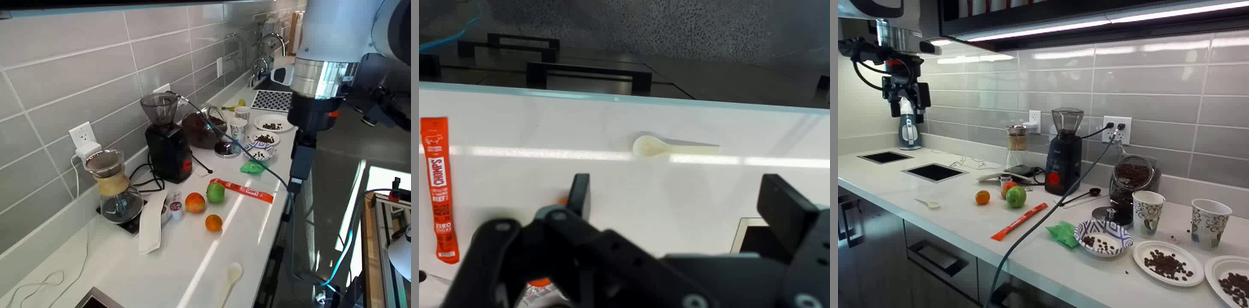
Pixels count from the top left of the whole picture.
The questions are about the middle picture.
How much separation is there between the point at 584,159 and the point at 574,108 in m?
0.083

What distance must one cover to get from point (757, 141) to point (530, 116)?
0.361 meters

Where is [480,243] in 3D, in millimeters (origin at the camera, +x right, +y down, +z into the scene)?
(-46, 28, 98)

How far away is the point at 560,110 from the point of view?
44.9cm

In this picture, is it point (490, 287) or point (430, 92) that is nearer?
point (490, 287)

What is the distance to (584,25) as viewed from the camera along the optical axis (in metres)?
1.098

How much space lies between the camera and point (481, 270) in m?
0.086

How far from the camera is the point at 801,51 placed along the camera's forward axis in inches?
48.95

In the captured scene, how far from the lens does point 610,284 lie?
9.0 centimetres

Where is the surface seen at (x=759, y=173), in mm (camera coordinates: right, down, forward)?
(231, 33, 549)

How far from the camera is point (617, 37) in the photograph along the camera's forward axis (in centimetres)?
112.6

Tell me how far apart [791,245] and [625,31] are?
3.604 feet

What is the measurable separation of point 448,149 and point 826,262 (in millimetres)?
475

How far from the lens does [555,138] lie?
1.524ft

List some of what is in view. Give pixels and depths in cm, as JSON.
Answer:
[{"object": "red snack stick", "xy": [440, 189], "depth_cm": 45.3}, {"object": "pale spoon", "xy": [652, 146], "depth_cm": 49.4}]

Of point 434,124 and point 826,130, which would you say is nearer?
point 434,124

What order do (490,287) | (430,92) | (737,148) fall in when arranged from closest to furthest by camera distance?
(490,287) < (430,92) < (737,148)

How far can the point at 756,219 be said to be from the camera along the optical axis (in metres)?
0.590
